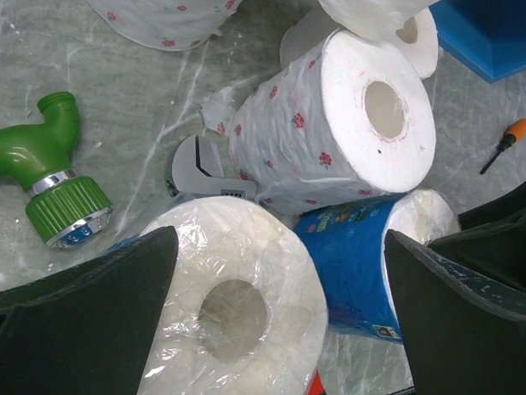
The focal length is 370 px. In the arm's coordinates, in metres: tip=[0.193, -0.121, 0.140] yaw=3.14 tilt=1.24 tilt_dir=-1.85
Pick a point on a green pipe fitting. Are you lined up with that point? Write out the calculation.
Green pipe fitting: pixel (23, 152)
Spot straight below the gripper: (241, 242)
Gap right in the picture ≈ -0.089 m
Gap up in the picture ≈ 0.047 m
Picture right, in the arm's axes = (cos(yaw), sin(yaw)) = (cos(3.14), sin(3.14)) = (-1.000, 0.002)
Picture up, in the arm's axes = (-sin(yaw), cos(yaw)) = (-0.002, -1.000)
Move = gap right × picture right + gap up × picture up = -0.089 × (-1.000, 0.002) + 0.047 × (-0.002, -1.000) = (0.089, -0.047) m
Goal = tip + move = (0.193, -0.121) + (0.089, -0.047) = (0.282, -0.168) m
Length of the move = √(0.089² + (-0.047)²) = 0.101 m
Lined up (within 0.02 m)? 0.101 ≥ 0.02, so no
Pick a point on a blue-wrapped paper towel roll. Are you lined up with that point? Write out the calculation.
Blue-wrapped paper towel roll: pixel (340, 231)
Spot straight below the gripper: (241, 242)
Gap right in the picture ≈ 0.097 m
Gap up in the picture ≈ 0.019 m
Picture right, in the arm's axes = (cos(yaw), sin(yaw)) = (cos(3.14), sin(3.14)) = (-1.000, 0.002)
Picture up, in the arm's axes = (-sin(yaw), cos(yaw)) = (-0.002, -1.000)
Move = gap right × picture right + gap up × picture up = 0.097 × (-1.000, 0.002) + 0.019 × (-0.002, -1.000) = (-0.097, -0.019) m
Goal = tip + move = (0.193, -0.121) + (-0.097, -0.019) = (0.096, -0.140) m
Length of the move = √((-0.097)² + (-0.019)²) = 0.099 m
Lined up (within 0.02 m)? 0.099 ≥ 0.02, so no
